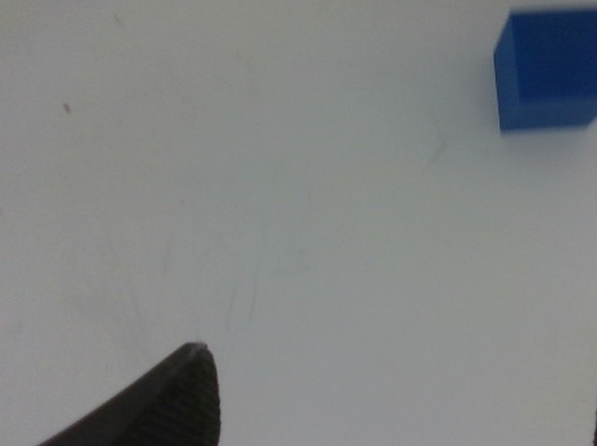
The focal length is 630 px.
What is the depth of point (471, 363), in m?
0.335
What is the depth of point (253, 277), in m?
0.343
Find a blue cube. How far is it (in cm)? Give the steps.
Position in the image: (553, 54)
Edge pixels: (550, 12), (560, 127)
Apparent size = √((560 - 550)² + (127 - 12)²) = 115 px
Real size ≈ 6.1 cm
Depth = focal length × real size / apparent size = 630 × 6.1 / 115 = 33.4 cm
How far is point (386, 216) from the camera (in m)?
0.349
